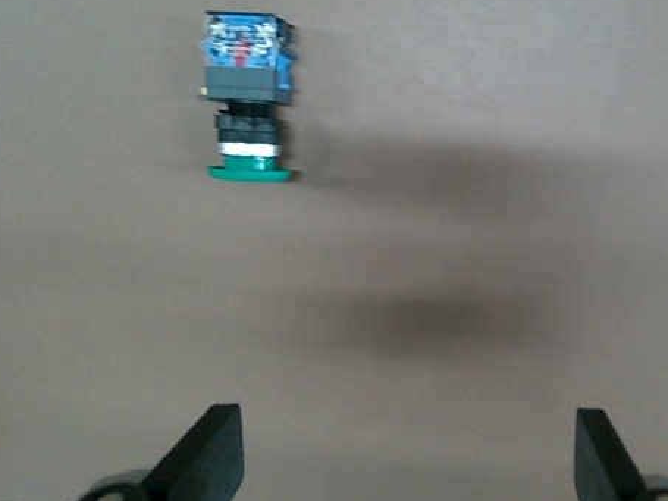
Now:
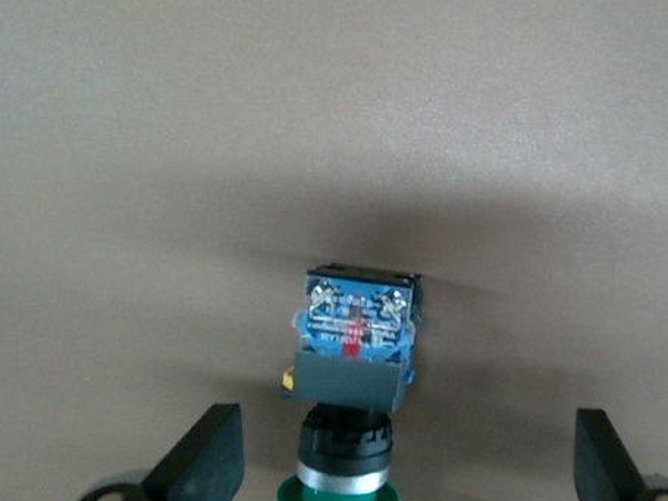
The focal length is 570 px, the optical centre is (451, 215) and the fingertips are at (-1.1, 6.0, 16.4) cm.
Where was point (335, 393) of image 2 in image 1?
[234, 90]
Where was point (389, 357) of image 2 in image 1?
[266, 63]
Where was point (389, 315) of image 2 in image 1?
[262, 36]
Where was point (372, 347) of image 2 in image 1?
[254, 57]
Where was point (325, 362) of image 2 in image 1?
[224, 70]
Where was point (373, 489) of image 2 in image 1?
[267, 154]
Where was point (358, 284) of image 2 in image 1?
[240, 17]
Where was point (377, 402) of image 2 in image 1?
[261, 94]
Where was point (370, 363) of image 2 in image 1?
[255, 69]
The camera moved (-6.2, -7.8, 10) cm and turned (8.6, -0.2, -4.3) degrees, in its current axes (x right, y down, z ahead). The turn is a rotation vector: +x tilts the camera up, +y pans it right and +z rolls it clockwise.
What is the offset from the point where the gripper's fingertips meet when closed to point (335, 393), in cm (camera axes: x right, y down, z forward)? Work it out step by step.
Match in image 1: (234, 90)
Lens distortion: small
Corrected for the turn = (234, 90) rotated by (-8.6, 0.2, 4.3) degrees = (248, 162)
Parallax in y = 162 - 393 = -231 px
Pixels from centre = 162 - 215 = -53 px
Depth = (focal length × move down - pixels from centre × move ahead) / parallax = (570 × (-7.8) - (-53) × 10) / (-231) = (-4446 - (-530)) / (-231) = -3916 / (-231) = 17.0 cm
Right of the camera = (x - centre x) × depth / focal length = (335 - 451) × 17.0 / 570 = -3.5 cm
Down from the camera = (y - centre y) × depth / focal length = (393 - 215) × 17.0 / 570 = 5.3 cm
Offset = (right, down, depth) - fingertips = (-3.5, 5.3, 17.0) - (-1.1, 6.0, 16.4) = (-2.4, -0.7, 0.6) cm
Is that point where the fingertips would close? maybe
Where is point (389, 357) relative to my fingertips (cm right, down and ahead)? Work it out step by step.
Match in image 1: (266, 63)
Lens distortion: small
Corrected for the turn = (266, 63) rotated by (-8.6, 0.2, 4.3) degrees = (282, 139)
Parallax in y = 139 - 357 = -218 px
Pixels from centre = 139 - 215 = -76 px
Depth = (focal length × move down - pixels from centre × move ahead) / parallax = (570 × (-7.8) - (-76) × 10) / (-218) = (-4446 - (-760)) / (-218) = -3686 / (-218) = 16.9 cm
Right of the camera = (x - centre x) × depth / focal length = (389 - 451) × 16.9 / 570 = -1.8 cm
Down from the camera = (y - centre y) × depth / focal length = (357 - 215) × 16.9 / 570 = 4.2 cm
Offset = (right, down, depth) - fingertips = (-1.8, 4.2, 16.9) - (-1.1, 6.0, 16.4) = (-0.7, -1.8, 0.5) cm
Is that point where the fingertips would close? maybe
